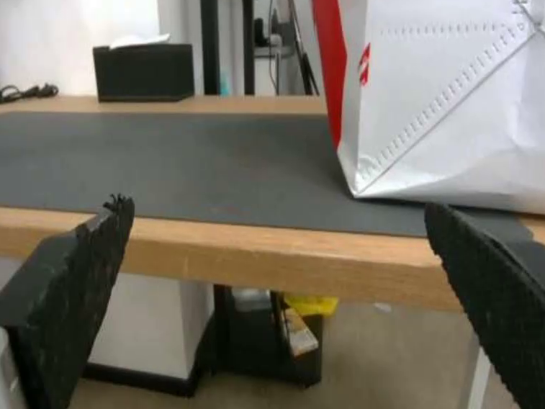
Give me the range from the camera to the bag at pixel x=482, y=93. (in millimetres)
The camera sees the bag at pixel x=482, y=93 at a depth of 229 mm.
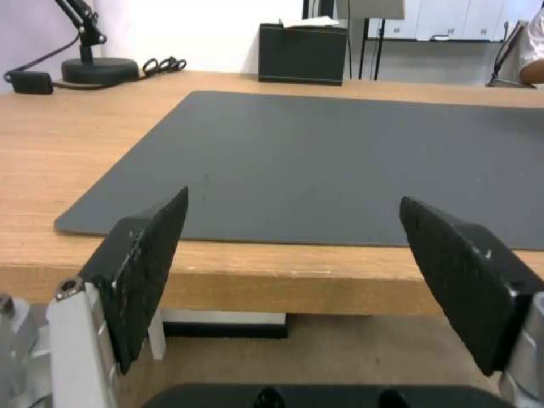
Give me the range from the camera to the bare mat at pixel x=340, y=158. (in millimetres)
The camera sees the bare mat at pixel x=340, y=158 at a depth of 281 mm.
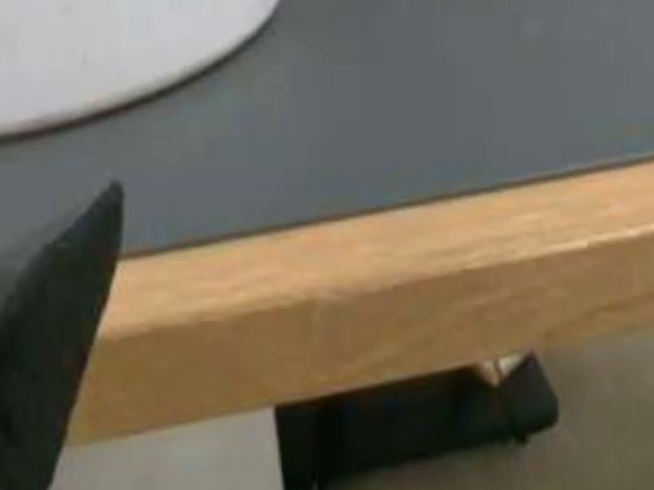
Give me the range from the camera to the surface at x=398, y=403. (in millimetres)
The camera sees the surface at x=398, y=403 at a depth of 1265 mm.
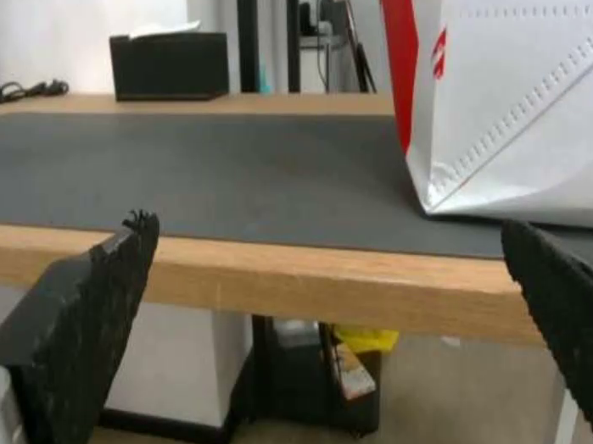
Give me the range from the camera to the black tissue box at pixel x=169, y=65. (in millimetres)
The camera sees the black tissue box at pixel x=169, y=65 at a depth of 781 mm.
